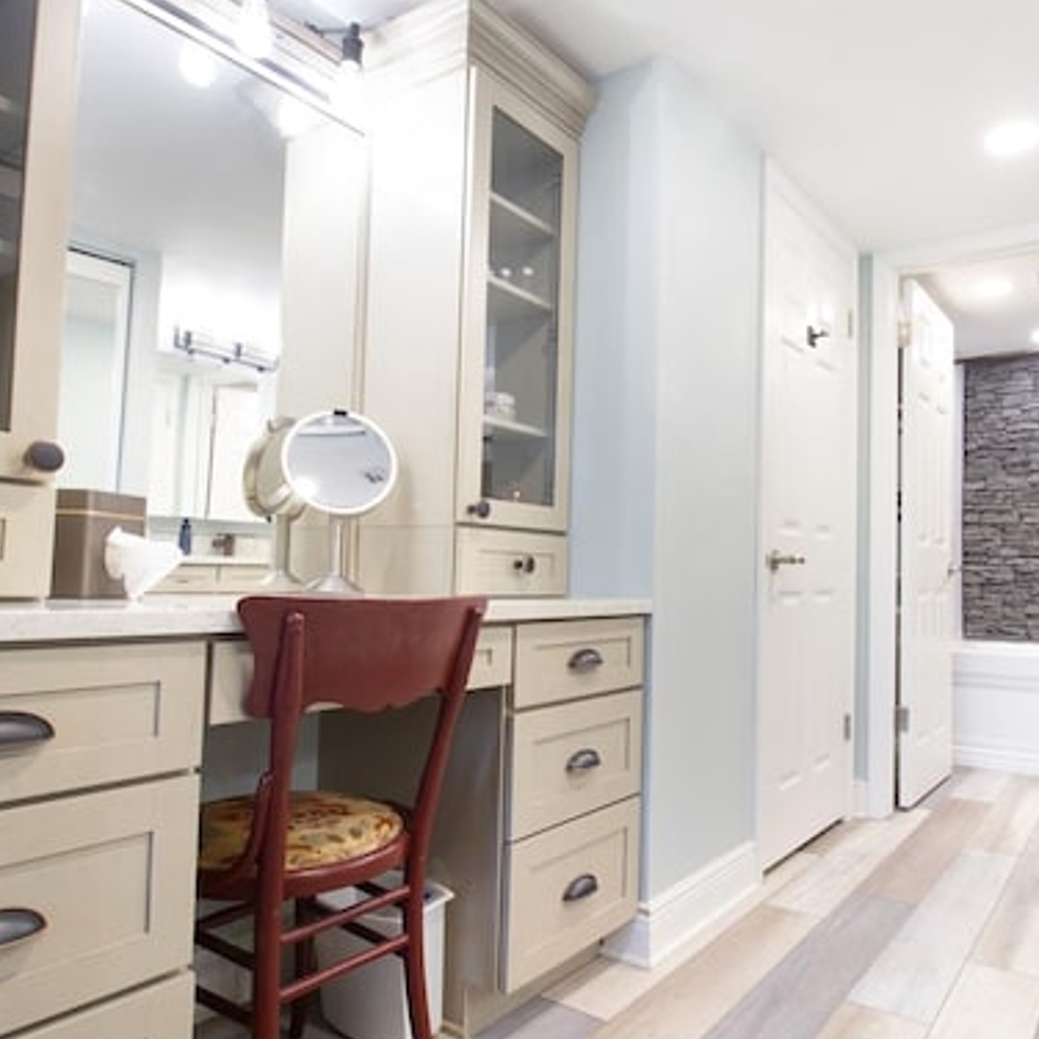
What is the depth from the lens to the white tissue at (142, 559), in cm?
124.4
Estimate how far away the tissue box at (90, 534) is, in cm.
127.1
